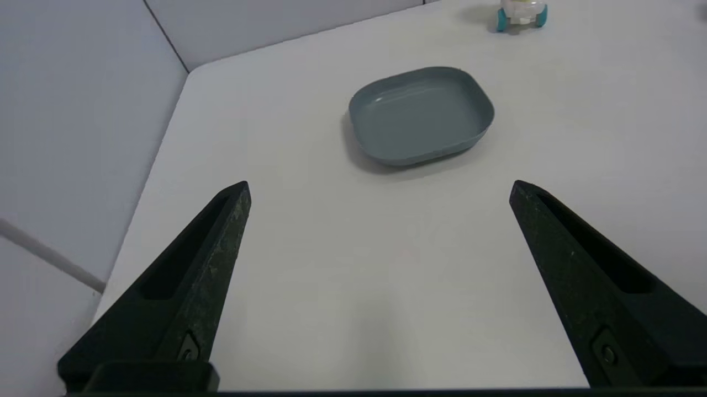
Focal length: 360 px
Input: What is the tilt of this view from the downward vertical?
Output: 43 degrees.
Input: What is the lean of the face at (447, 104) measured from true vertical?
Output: 87 degrees.
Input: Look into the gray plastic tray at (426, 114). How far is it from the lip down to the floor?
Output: 1.7 cm.
